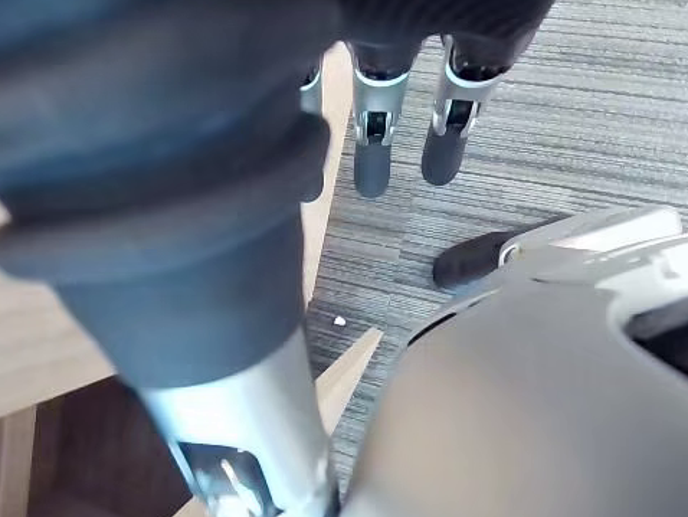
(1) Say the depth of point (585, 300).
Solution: 3.3 in.
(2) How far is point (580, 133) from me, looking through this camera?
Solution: 21.6 in.
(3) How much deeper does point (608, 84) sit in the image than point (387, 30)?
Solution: 18.6 in.
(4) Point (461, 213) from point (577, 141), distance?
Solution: 6.1 in.
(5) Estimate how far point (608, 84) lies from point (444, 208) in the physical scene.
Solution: 9.0 in.
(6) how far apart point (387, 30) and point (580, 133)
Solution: 22.3 in.
